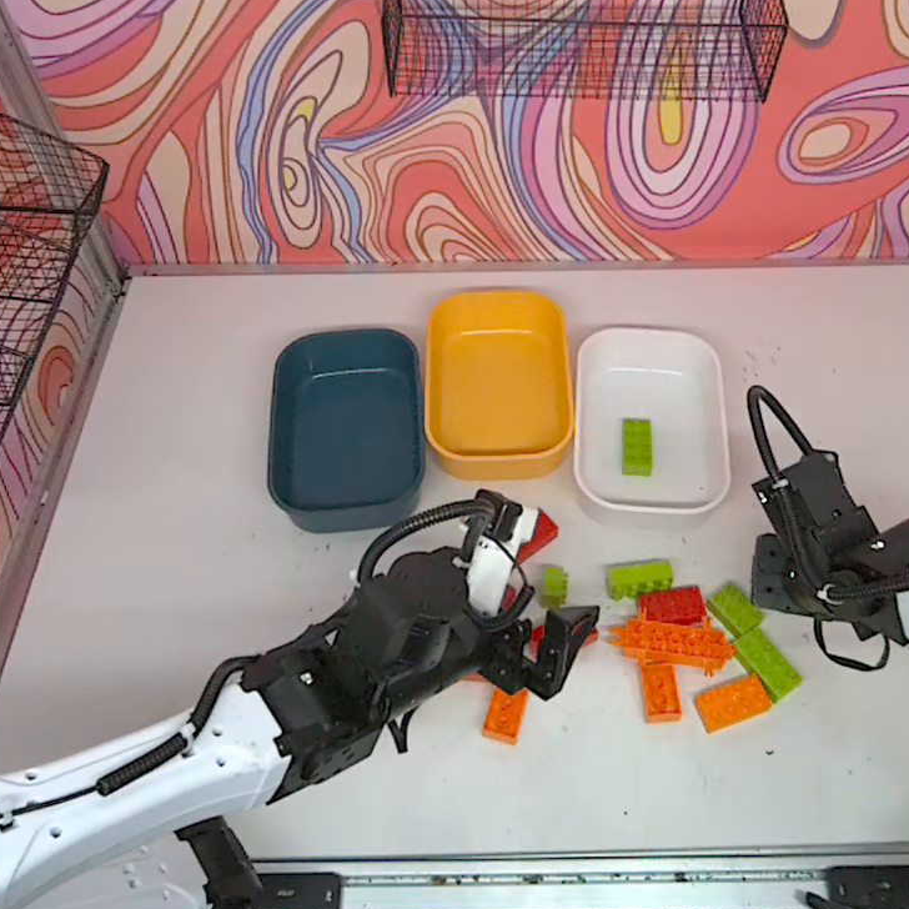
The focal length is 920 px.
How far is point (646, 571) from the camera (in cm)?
94.0
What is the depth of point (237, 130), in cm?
112.6
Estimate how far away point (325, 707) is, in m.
0.587
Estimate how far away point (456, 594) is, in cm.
60.8
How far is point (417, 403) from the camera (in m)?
1.015
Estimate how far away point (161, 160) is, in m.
1.151
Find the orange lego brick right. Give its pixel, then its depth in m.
(721, 707), 0.851 m
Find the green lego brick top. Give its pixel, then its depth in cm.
(619, 582), 93.0 cm
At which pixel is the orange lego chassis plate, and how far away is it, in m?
(696, 644), 0.884 m
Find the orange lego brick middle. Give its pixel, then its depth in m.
(661, 688), 0.868 m
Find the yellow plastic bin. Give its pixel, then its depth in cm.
(502, 377), 111.0 cm
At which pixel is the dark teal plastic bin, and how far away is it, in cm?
(347, 441), 109.4 cm
